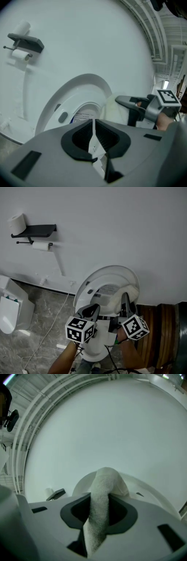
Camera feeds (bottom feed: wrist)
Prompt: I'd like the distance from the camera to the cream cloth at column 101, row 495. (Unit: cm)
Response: 8.1 centimetres

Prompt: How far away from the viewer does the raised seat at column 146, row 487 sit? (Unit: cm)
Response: 12.5 centimetres

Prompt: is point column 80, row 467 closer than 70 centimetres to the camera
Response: yes

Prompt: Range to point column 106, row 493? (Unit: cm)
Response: 8.4 centimetres

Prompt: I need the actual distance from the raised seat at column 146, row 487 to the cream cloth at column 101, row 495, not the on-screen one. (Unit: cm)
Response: 16.6 centimetres

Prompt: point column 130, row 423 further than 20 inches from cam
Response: no

